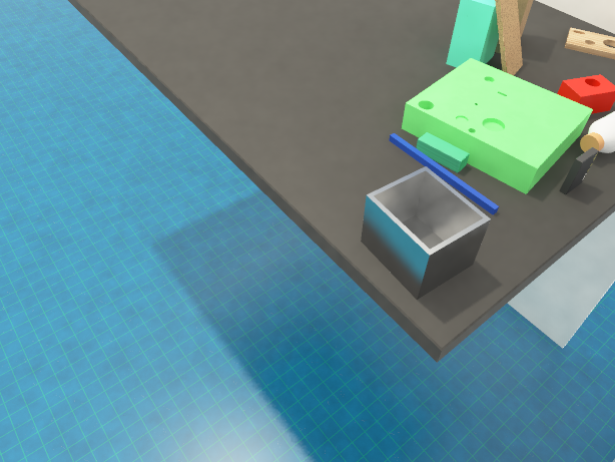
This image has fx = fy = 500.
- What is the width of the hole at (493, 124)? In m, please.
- 0.03 metres.
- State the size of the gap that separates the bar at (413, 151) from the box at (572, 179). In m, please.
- 0.11 metres.
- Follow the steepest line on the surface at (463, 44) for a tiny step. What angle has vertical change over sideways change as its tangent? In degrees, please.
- 90 degrees.
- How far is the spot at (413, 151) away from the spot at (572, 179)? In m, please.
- 0.22 metres.
